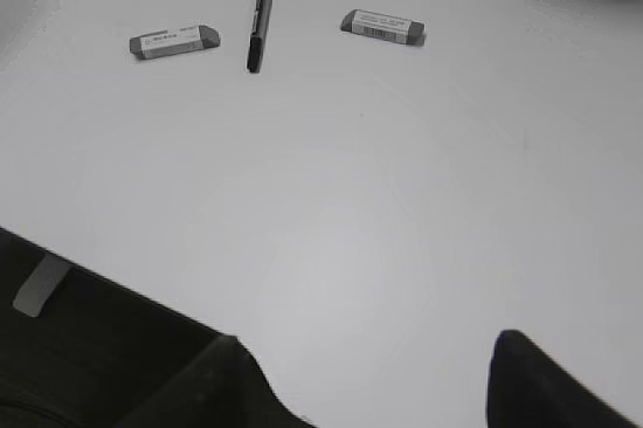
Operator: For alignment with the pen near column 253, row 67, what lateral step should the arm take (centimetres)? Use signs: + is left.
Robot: 8.1
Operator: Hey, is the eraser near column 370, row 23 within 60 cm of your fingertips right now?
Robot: Yes
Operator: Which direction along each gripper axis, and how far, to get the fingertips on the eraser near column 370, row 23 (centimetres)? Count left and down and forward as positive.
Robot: (-0.7, -5.5, 37.2)
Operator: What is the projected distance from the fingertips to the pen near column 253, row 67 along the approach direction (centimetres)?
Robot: 35.3
